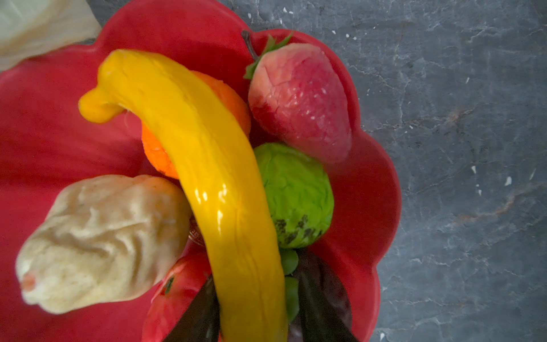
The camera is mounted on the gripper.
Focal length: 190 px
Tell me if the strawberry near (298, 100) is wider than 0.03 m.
yes
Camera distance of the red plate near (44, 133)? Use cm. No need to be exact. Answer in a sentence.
Along the camera's viewing axis, the red plate near (44, 133) is 11 cm out.
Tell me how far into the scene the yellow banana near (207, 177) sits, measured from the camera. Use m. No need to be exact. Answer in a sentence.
Looking through the camera, the yellow banana near (207, 177) is about 0.07 m away.
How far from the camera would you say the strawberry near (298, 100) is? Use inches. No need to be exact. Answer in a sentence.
From where the picture was taken, the strawberry near (298, 100) is about 4 in away.
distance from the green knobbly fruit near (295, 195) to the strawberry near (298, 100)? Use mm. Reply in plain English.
Straight-line distance, the green knobbly fruit near (295, 195) to the strawberry near (298, 100): 46 mm.
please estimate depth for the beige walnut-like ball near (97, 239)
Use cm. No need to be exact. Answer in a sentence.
The beige walnut-like ball near (97, 239) appears at a camera distance of 8 cm.
